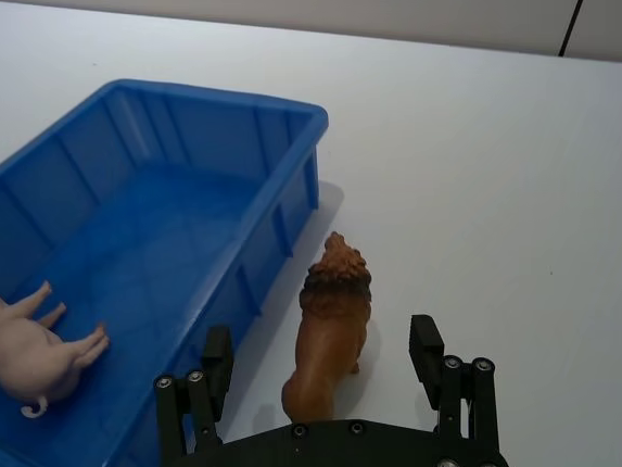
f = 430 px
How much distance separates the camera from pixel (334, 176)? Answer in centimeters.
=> Roughly 33.6 centimeters.
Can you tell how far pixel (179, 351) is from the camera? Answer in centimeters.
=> Roughly 17.0 centimeters.
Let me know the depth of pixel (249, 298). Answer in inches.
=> Roughly 9.4 inches.
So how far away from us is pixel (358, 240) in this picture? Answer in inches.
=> Roughly 11.5 inches.
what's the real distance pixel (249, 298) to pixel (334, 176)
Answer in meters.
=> Roughly 0.138 meters.
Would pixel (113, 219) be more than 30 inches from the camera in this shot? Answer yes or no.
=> No.
